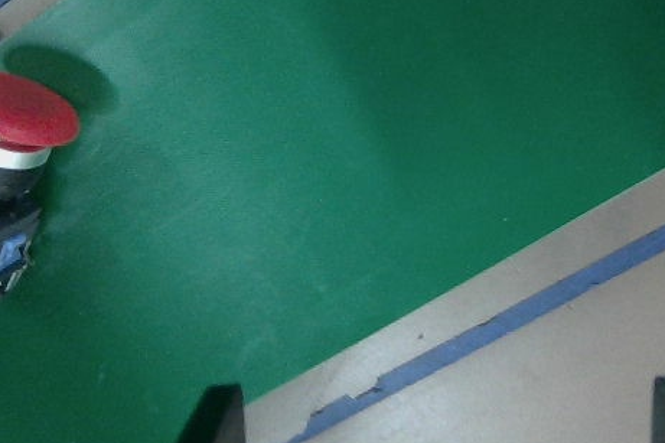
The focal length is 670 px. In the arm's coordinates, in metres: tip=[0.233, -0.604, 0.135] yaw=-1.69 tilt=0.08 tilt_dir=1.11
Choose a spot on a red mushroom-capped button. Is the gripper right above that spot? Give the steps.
Red mushroom-capped button: pixel (7, 108)
Going straight down, the gripper lands at: (446, 309)
Offset right in the image ≈ -0.139 m
Offset up in the image ≈ 0.071 m
Image right, in the arm's axes = (cos(yaw), sin(yaw)) = (cos(-1.69), sin(-1.69)) = (-0.119, -0.993)
Image up, in the arm's axes = (-sin(yaw), cos(yaw)) = (0.993, -0.119)
Move = offset right · image right + offset up · image up = -0.139 · (-0.119, -0.993) + 0.071 · (0.993, -0.119) = (0.087, 0.130) m
Target = tip + move = (0.233, -0.604) + (0.087, 0.130) = (0.320, -0.474) m
Distance to move = √(0.087² + 0.130²) = 0.156 m
Lined up (within 0.02 m)? 0.156 ≥ 0.02, so no
